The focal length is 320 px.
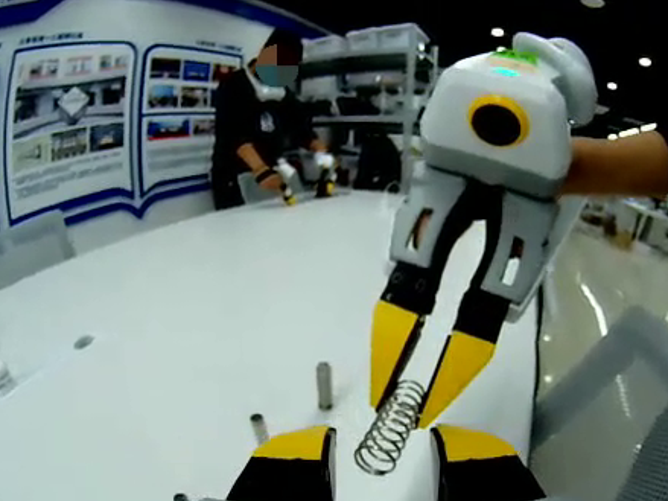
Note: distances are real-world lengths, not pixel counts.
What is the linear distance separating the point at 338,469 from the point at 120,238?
227.2 centimetres

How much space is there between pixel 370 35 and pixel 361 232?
81.39 inches

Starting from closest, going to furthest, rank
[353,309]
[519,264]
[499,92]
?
[499,92], [519,264], [353,309]

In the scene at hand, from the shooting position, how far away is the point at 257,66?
53.04 inches

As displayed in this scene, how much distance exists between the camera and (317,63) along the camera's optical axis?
2.507 meters

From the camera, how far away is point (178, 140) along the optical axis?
2.155m

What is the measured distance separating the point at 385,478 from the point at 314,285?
411mm

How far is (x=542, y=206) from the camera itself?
141 millimetres

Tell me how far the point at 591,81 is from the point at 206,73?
2.732 metres

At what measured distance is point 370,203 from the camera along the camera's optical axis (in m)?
1.456

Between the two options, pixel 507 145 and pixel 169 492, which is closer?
pixel 507 145

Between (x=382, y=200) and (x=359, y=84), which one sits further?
(x=359, y=84)

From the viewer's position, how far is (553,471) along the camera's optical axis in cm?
19.9

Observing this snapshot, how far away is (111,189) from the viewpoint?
5.821 ft

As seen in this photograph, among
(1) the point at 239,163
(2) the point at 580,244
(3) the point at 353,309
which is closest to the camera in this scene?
(3) the point at 353,309

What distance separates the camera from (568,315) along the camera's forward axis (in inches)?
71.28

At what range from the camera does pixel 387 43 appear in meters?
2.118

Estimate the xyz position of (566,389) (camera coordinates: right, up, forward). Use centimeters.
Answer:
(24.3, -14.5, 25.2)

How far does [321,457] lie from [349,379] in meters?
0.287

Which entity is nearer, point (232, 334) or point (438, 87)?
point (438, 87)

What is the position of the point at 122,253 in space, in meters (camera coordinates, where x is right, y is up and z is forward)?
(-0.625, 0.004, 0.801)

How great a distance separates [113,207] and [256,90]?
1.266m

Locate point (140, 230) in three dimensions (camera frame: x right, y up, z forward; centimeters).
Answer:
(-141.0, 16.6, 203.9)
